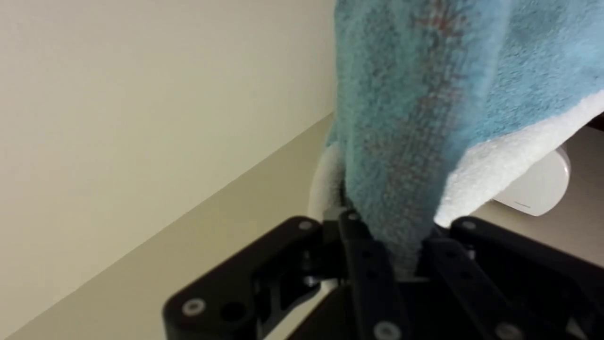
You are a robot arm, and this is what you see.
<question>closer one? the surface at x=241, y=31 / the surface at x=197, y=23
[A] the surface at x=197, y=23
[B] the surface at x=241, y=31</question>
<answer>[A]</answer>
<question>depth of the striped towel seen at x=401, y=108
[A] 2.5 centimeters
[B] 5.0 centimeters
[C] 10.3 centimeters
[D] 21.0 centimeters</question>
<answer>[C]</answer>
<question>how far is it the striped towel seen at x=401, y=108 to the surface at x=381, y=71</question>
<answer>1.3 centimeters</answer>
